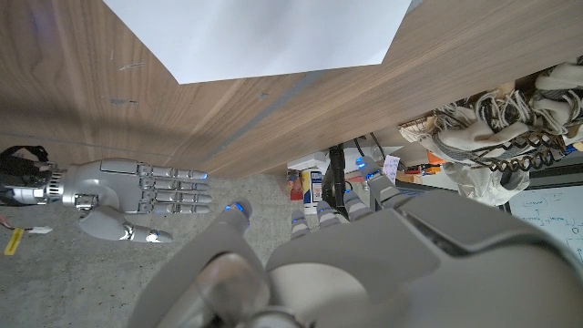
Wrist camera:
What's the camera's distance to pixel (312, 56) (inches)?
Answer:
9.8 in
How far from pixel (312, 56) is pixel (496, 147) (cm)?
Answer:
44.2 cm
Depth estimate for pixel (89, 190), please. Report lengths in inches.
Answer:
12.5 in
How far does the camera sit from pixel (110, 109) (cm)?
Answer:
34.2 cm
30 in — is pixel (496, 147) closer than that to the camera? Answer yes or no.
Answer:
yes
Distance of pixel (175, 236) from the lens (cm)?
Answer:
82.0 cm
